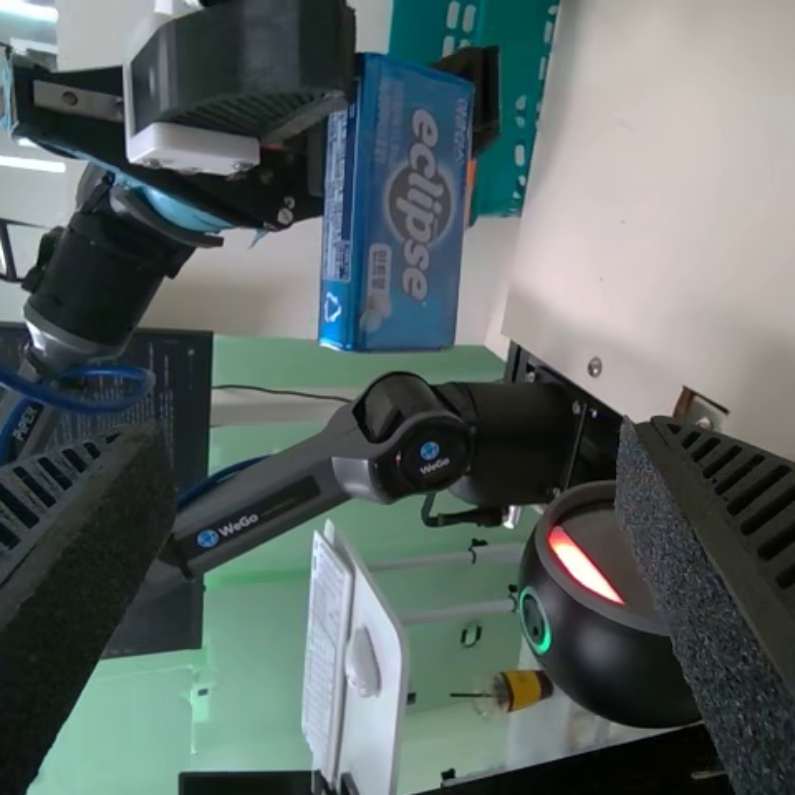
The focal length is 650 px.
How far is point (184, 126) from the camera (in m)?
0.186
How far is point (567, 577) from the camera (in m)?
0.240
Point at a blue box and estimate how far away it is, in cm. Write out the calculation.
Location: (398, 144)
Edge pixels: (386, 351), (403, 61)
Apparent size = sqrt((403 - 386)^2 + (351 - 61)^2) = 290 px
Real size: about 7.4 cm
Depth = focal length * real size / apparent size = 650 * 7.4 / 290 = 16.6 cm
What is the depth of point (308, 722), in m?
1.198
